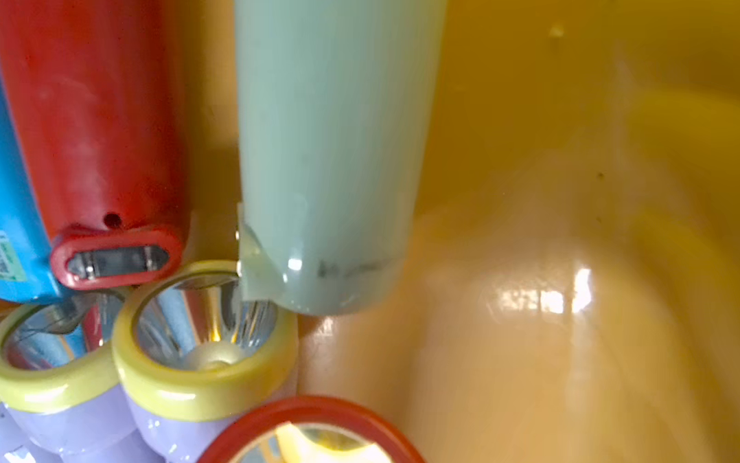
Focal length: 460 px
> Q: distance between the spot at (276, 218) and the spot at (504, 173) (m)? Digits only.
0.057
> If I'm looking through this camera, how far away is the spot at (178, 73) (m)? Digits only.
0.102
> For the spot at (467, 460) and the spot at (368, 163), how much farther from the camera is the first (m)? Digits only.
0.069
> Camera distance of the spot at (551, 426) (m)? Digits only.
0.137
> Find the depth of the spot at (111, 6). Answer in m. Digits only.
0.084
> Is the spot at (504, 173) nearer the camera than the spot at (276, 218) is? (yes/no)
No.
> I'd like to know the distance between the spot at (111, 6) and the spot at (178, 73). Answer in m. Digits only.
0.020
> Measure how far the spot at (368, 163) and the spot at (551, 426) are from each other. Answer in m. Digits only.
0.097
